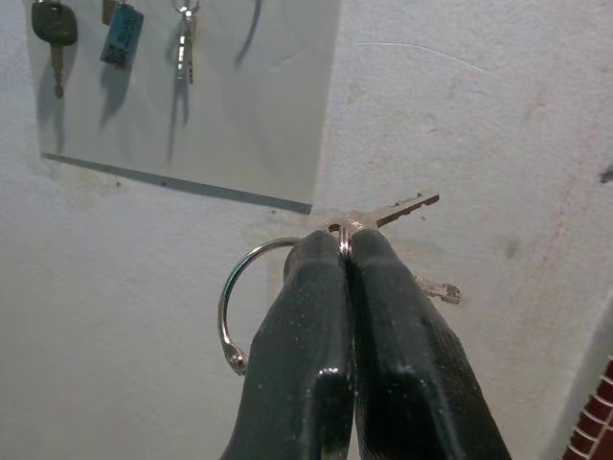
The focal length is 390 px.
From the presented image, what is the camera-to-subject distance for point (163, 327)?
0.466 metres

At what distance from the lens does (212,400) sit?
1.589 feet

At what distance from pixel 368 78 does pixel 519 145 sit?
0.133 metres

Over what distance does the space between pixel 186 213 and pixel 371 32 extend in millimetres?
242

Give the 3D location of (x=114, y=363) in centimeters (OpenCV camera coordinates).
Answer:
(-24.3, 17.9, 50.8)

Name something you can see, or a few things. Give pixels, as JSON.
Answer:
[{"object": "silver key ring", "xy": [235, 310]}]

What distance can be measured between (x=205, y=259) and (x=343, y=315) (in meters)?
0.370

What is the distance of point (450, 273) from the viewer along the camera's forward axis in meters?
0.361

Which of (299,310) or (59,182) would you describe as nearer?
(299,310)

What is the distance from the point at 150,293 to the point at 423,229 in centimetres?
31.1

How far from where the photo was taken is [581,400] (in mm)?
358

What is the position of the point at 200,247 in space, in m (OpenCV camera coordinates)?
(-0.107, 0.024, 0.414)

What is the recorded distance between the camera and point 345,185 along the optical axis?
354mm

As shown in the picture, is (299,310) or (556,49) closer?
(299,310)

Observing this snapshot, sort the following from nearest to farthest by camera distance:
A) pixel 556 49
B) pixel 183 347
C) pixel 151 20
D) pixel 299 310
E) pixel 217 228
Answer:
1. pixel 299 310
2. pixel 556 49
3. pixel 151 20
4. pixel 217 228
5. pixel 183 347

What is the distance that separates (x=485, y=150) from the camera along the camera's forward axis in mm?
320

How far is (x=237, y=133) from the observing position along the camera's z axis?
1.169 feet

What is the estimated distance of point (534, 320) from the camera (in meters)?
0.357
